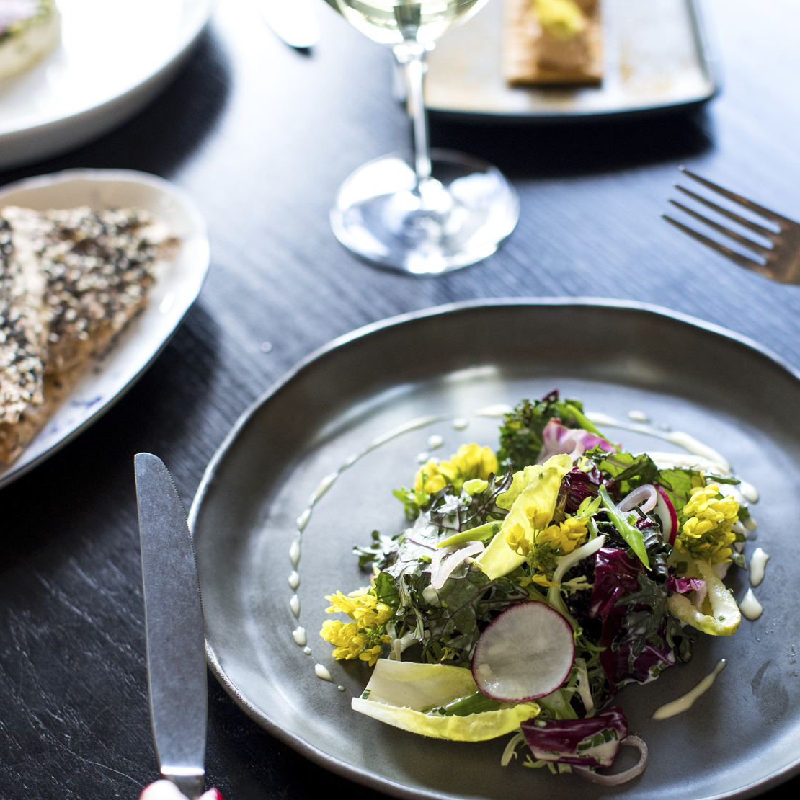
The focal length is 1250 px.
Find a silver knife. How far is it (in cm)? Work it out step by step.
Pixel: (171, 628)
Opposite edges: (153, 455), (189, 797)
Apparent size = √((189 - 153)² + (797 - 455)²) = 344 px
Actual size ≈ 10.6 cm
Depth = focal length × actual size / apparent size = 1250 × 10.6 / 344 = 38.5 cm
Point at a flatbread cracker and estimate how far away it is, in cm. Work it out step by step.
Pixel: (83, 303)
Opposite edges: (6, 462), (130, 208)
Apparent size = √((130 - 6)² + (462 - 208)²) = 283 px
Actual size ≈ 11.5 cm
Depth = focal length × actual size / apparent size = 1250 × 11.5 / 283 = 50.8 cm
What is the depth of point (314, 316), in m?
0.537
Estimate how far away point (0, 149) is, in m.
0.589
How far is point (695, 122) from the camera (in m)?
0.617
